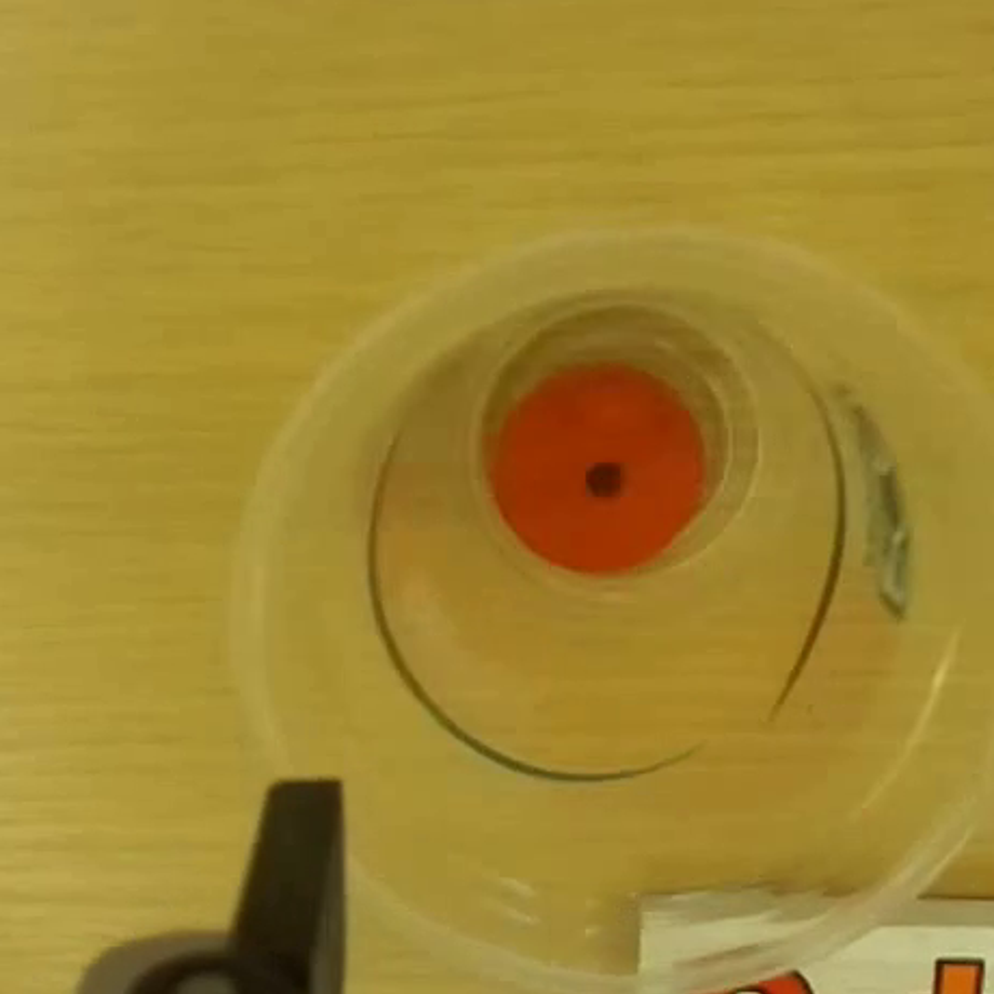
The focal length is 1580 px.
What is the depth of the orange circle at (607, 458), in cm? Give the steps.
Actual span ~ 3.5 cm
Edge pixels: (521, 545), (674, 392)
Span in pixels = sqrt((674 - 521)**2 + (545 - 392)**2) = 216 px
Depth = focal length * actual span / span in pixels = 1580 * 3.5 / 216 = 25.6 cm
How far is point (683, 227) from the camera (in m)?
0.27
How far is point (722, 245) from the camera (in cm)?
27.4
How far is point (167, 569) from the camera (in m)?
0.30
